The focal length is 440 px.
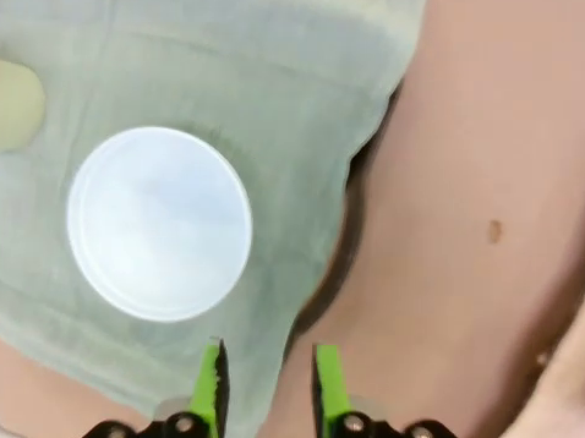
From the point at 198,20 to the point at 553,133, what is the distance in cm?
24.7

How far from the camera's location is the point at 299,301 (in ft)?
0.92

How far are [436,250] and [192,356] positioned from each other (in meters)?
0.19

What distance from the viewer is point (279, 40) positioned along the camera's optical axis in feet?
0.87

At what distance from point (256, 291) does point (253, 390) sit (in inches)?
2.79

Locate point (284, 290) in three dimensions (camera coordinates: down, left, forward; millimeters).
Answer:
(47, 5, 289)

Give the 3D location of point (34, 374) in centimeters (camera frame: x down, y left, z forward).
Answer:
(14.2, 23.5, 34.1)

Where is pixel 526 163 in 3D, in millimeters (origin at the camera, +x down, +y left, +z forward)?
(-39, -157, 269)

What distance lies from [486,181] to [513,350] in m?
0.13

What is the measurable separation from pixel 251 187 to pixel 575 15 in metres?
0.26

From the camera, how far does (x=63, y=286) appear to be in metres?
0.31

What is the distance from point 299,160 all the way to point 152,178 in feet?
0.31

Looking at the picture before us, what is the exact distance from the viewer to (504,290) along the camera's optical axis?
0.28 m

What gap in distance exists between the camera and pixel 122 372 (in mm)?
302

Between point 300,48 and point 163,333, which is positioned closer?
point 300,48

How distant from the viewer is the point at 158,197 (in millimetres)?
241

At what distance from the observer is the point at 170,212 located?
242mm

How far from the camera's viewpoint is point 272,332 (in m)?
0.29

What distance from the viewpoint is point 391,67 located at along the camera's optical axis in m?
0.24

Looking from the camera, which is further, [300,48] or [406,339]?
[406,339]
